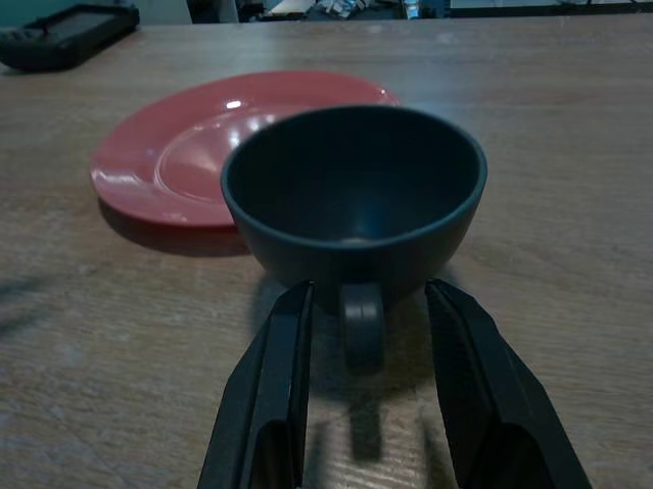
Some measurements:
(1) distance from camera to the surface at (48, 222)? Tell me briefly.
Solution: 253 mm from the camera.
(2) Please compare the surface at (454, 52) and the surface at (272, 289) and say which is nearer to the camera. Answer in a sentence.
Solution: The surface at (272, 289) is in front.
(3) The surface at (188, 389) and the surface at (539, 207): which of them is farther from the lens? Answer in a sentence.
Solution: It would be the surface at (539, 207).
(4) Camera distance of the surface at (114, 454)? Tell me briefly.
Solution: 143 mm, roughly.
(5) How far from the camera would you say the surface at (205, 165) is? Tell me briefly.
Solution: Estimated at 279 mm.
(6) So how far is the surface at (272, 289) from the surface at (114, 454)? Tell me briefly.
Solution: Estimated: 87 mm.
